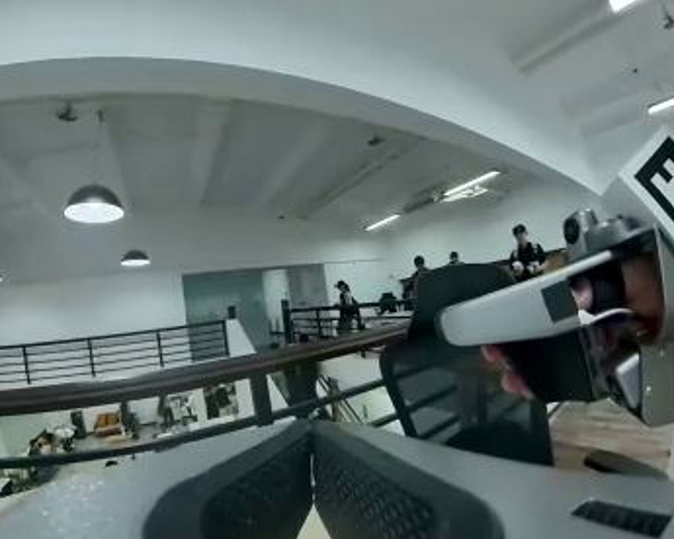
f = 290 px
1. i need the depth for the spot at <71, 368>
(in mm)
Around 4475 mm.
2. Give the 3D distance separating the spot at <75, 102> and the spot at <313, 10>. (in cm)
Around 207.9 cm.
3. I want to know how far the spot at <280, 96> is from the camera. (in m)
Around 1.315 m.
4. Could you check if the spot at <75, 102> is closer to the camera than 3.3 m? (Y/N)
Y.
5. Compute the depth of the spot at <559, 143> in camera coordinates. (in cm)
Around 324.3 cm.
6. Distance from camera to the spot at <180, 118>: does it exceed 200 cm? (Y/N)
Y.
